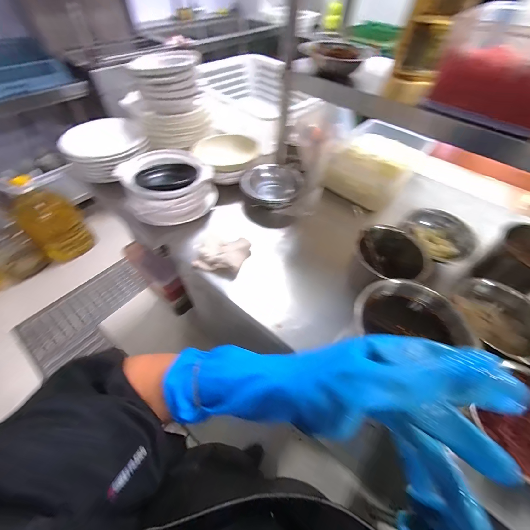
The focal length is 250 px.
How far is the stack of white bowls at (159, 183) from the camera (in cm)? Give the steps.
Endpoints: (113, 173), (213, 173)
True span ~ 27.5 cm
Apparent span = 213 - 113 = 100 px
Distance from the camera = focal length * true span / apparent span = 250 * 27.5 / 100 = 68.8 cm
